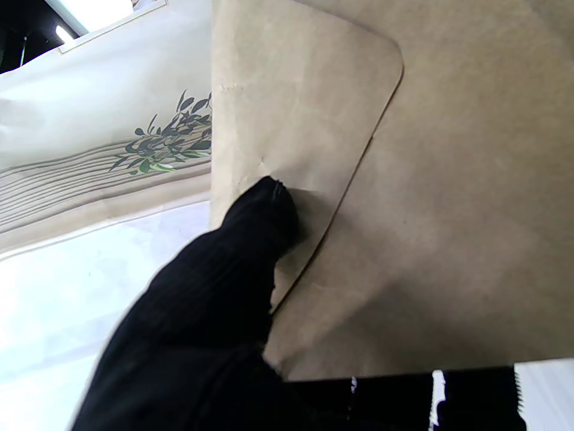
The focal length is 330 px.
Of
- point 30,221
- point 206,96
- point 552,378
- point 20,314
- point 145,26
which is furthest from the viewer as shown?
point 145,26

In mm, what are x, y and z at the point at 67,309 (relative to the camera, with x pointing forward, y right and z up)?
(574, -371, -160)

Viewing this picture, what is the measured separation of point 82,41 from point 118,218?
80.7cm

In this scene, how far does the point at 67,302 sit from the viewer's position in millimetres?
582

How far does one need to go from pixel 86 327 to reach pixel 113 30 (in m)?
0.994

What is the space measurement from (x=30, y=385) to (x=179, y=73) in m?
0.791

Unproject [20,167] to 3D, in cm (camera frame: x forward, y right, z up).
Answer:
(88.5, -68.3, 12.2)

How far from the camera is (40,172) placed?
84.6 centimetres

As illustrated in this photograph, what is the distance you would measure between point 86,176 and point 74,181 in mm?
29

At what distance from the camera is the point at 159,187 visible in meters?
0.705

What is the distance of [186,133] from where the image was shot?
0.829 metres

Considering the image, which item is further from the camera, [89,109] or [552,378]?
[89,109]

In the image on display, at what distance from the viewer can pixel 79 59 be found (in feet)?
3.586

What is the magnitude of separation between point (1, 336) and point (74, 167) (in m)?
0.402

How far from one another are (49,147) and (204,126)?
431 millimetres

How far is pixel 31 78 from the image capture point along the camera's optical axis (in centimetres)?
113.8

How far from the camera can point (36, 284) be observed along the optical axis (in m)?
0.625

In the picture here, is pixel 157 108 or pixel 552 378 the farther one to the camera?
pixel 157 108

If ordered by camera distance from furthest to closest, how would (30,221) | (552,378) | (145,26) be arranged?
(145,26), (30,221), (552,378)

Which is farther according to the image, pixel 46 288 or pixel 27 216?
pixel 27 216

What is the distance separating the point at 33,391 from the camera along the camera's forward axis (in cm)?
50.9

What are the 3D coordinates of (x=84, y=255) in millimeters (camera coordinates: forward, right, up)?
(635, -377, -76)

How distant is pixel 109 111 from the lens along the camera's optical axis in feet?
3.127
